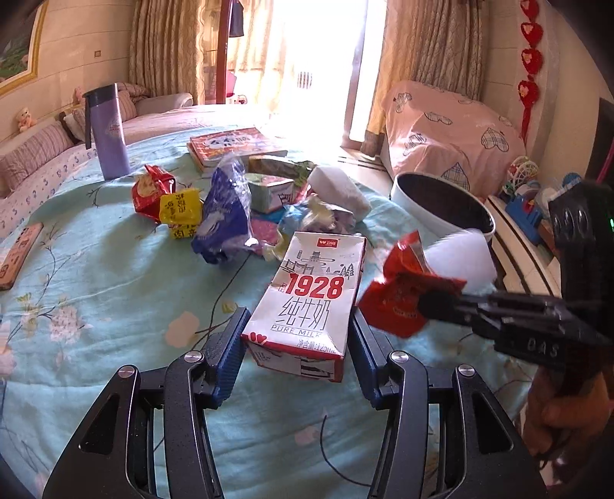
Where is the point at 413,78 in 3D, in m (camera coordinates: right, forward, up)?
(1.003, 1.428, 1.481)

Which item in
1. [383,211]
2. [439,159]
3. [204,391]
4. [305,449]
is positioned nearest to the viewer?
[204,391]

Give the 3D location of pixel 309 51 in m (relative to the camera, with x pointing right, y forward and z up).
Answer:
(0.195, 2.450, 2.837)

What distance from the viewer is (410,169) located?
1.148m

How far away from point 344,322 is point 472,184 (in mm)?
1426

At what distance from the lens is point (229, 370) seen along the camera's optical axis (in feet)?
0.269

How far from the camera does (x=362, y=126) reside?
2.005m

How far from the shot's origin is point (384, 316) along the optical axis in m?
0.161

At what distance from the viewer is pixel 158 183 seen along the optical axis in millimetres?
253

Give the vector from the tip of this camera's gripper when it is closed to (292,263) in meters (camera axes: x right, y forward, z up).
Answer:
(-0.002, 0.002, 0.029)

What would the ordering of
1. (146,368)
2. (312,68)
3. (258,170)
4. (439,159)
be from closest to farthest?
(146,368) < (258,170) < (439,159) < (312,68)

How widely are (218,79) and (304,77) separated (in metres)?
1.448

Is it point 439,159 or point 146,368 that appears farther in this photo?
point 439,159

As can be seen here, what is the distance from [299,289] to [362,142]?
2219 mm

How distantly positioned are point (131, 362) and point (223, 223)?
0.137m

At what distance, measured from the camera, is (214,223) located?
0.631 ft

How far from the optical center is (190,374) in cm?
6.8

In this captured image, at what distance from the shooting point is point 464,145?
1009mm

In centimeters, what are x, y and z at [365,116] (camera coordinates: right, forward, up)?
(65.8, 191.7, 129.2)

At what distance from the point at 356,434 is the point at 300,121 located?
344.9 centimetres

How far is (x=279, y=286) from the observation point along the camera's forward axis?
12.1cm

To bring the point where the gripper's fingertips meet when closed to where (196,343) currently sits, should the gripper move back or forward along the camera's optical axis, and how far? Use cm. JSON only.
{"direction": "forward", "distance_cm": 2.5}

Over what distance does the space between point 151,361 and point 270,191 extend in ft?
0.668

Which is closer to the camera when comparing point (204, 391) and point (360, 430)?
point (204, 391)

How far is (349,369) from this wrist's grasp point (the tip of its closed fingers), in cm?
6.7

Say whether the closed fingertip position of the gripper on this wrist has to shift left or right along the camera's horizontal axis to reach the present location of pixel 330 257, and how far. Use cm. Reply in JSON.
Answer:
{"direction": "right", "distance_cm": 1.9}

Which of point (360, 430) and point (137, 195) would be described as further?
point (137, 195)
